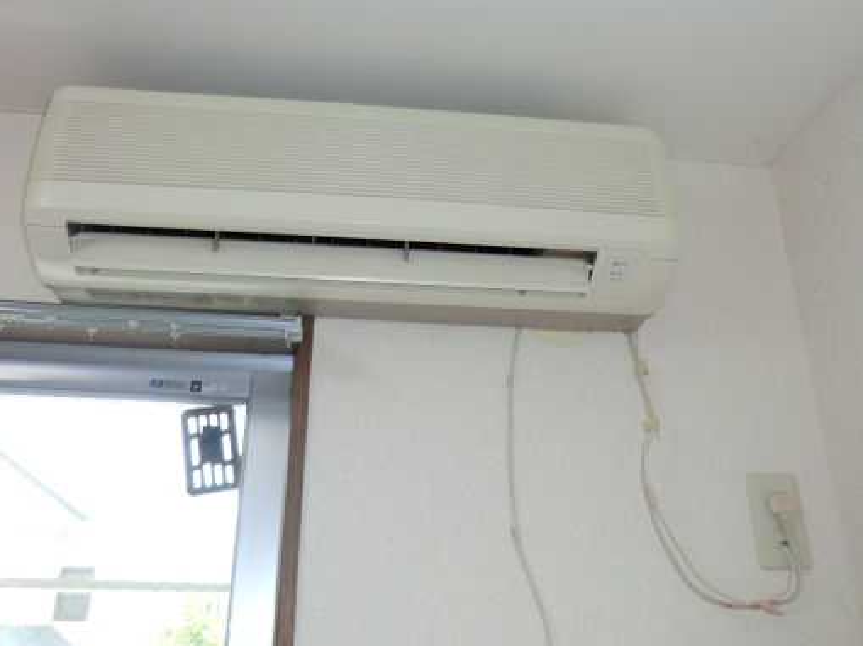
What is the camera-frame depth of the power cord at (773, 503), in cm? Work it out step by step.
Edge pixels: (629, 333), (780, 615)
Physical size parallel to the image plane ≈ 41.8 cm
Size in pixels = √((780 - 629)² + (615 - 333)²) = 320 px
Focal length ≈ 750 px
Distance from the camera = focal length · physical size / size in pixels = 750 · 41.8 / 320 = 98.0 cm
